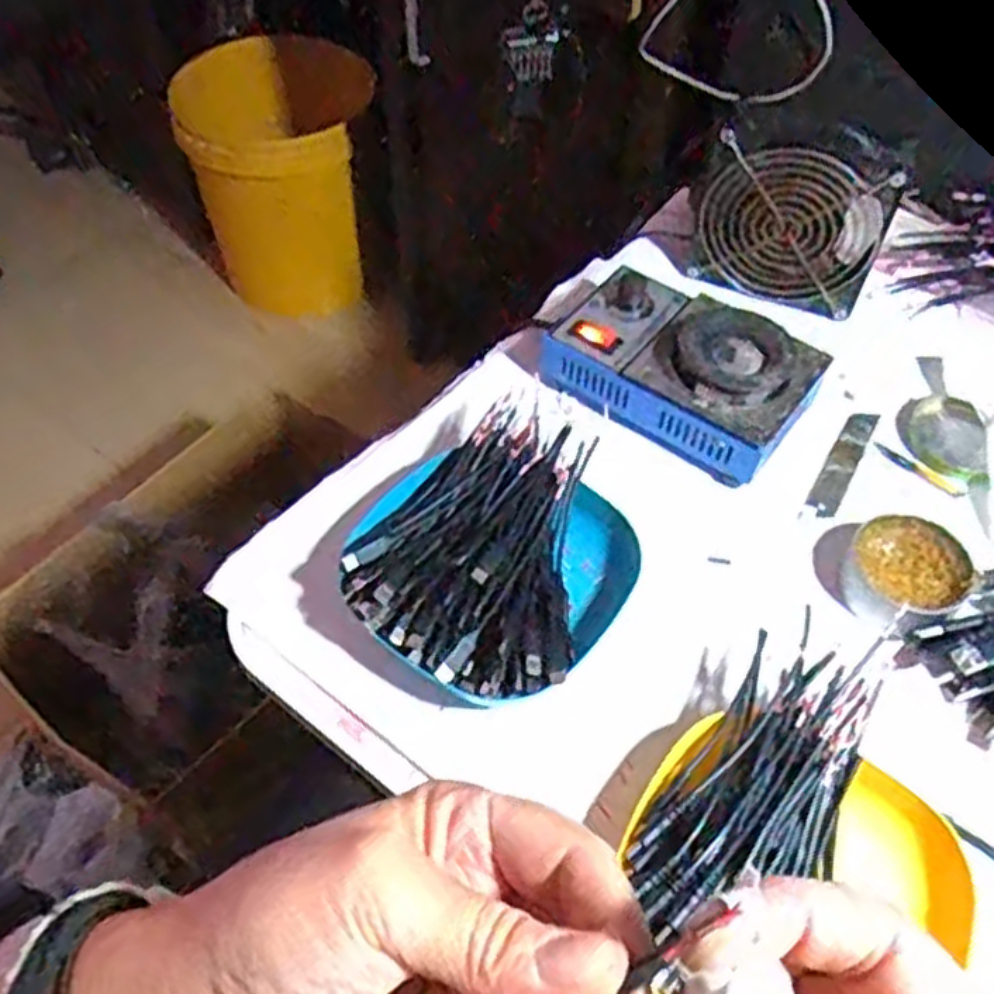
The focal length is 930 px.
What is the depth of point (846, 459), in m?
0.56
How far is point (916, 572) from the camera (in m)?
0.49
